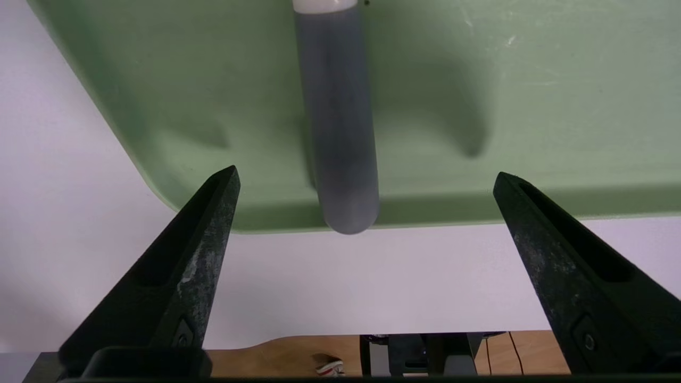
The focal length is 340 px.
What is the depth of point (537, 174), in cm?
14.0
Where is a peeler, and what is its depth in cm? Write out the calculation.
Pixel: (337, 122)
Edge pixels: (307, 118), (372, 112)
Size in pixels = sqrt((372 - 307)**2 + (118 - 112)**2) = 65 px
Physical size ~ 2.1 cm
Depth = focal length * physical size / size in pixels = 340 * 2.1 / 65 = 11.0 cm
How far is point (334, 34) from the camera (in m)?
0.090
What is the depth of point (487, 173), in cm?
14.1
